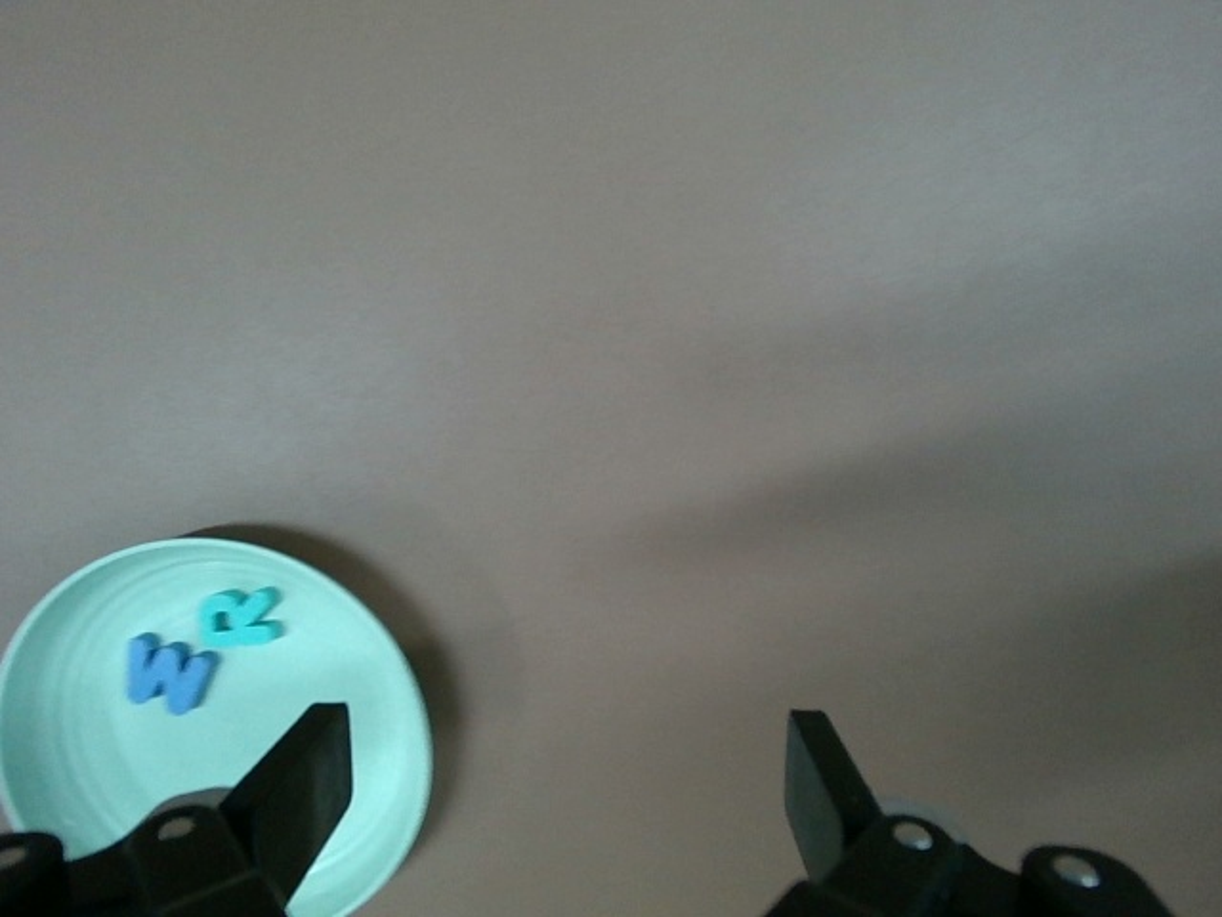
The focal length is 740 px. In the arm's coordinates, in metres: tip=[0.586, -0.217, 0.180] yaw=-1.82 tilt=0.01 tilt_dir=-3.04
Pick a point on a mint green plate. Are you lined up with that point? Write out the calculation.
Mint green plate: at (90, 759)
Where the gripper would land: (594, 559)
Gap right in the image: about -0.248 m
Gap up in the image: about -0.093 m
Image right, in the arm's axes = (cos(yaw), sin(yaw)) = (cos(-1.82), sin(-1.82)) = (-0.247, -0.969)
Image up, in the arm's axes = (-sin(yaw), cos(yaw)) = (0.969, -0.247)
Move = gap right * image right + gap up * image up = -0.248 * (-0.247, -0.969) + (-0.093) * (0.969, -0.247) = (-0.029, 0.263) m
New position = tip + move = (0.586, -0.217) + (-0.029, 0.263) = (0.557, 0.046) m
Distance to move = sqrt((-0.029)^2 + 0.263^2) = 0.265 m
Lined up (within 0.02 m)? 0.265 >= 0.02, so no
